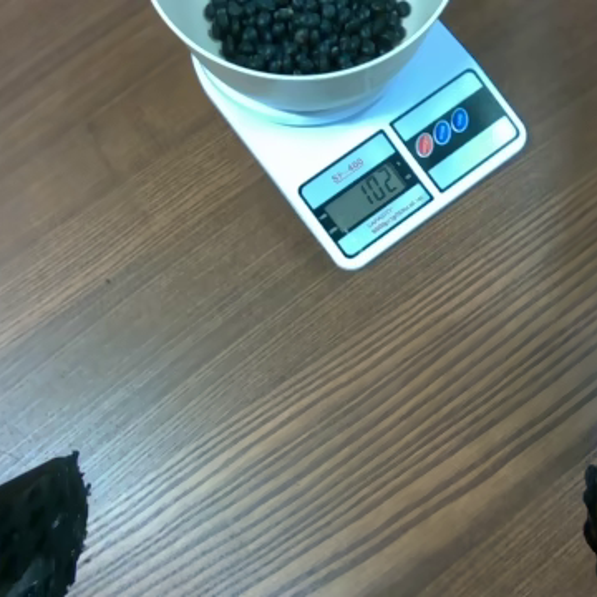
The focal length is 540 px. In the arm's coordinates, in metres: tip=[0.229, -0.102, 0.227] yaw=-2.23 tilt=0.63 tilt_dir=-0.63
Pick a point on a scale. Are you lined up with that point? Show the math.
Scale: pixel (364, 188)
Going straight down, the gripper lands at: (353, 424)
Gap right in the picture ≈ 0.005 m
Gap up in the picture ≈ 0.144 m
Picture right, in the arm's axes = (cos(yaw), sin(yaw)) = (cos(-2.23), sin(-2.23)) = (-0.612, -0.790)
Picture up, in the arm's axes = (-sin(yaw), cos(yaw)) = (0.790, -0.612)
Move = gap right × picture right + gap up × picture up = 0.005 × (-0.612, -0.790) + 0.144 × (0.790, -0.612) = (0.111, -0.092) m
Target = tip + move = (0.229, -0.102) + (0.111, -0.092) = (0.340, -0.194) m
Distance to move = √(0.111² + (-0.092)²) = 0.144 m
Lined up (within 0.02 m)? 0.144 ≥ 0.02, so no
